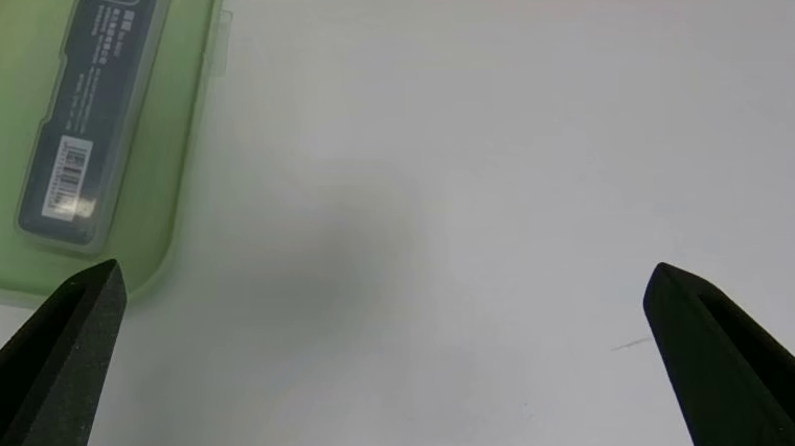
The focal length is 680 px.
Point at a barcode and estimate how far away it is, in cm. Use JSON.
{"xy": [73, 147], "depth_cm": 27.5}
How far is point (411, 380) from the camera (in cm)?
28.6
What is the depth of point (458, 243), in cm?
29.2
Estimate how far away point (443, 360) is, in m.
0.287
